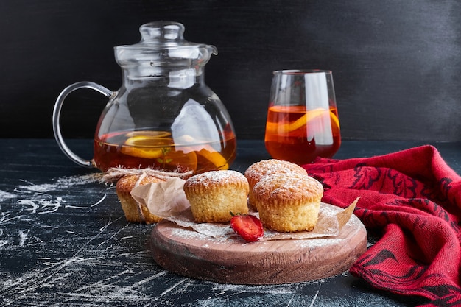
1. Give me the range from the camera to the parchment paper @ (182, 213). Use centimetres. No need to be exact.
roughly 90 cm
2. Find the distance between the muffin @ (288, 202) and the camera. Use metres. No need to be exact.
roughly 0.83 m
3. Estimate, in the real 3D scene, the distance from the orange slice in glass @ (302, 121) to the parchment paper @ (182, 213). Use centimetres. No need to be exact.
roughly 27 cm
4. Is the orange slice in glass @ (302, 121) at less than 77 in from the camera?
yes
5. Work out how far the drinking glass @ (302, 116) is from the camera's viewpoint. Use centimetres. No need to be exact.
roughly 111 cm
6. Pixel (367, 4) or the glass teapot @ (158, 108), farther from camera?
pixel (367, 4)
